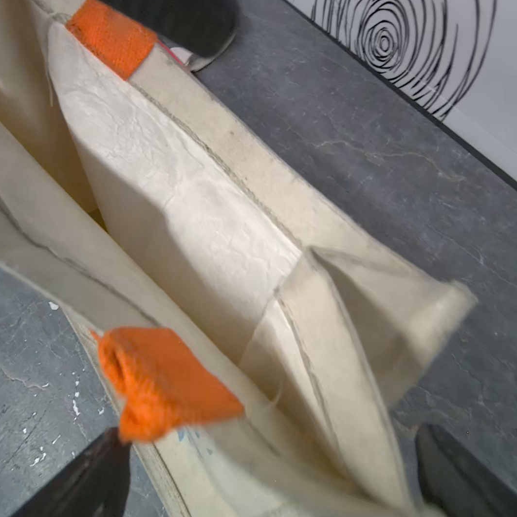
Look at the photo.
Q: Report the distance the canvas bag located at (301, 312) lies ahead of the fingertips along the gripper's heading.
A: I'd say 34 mm.
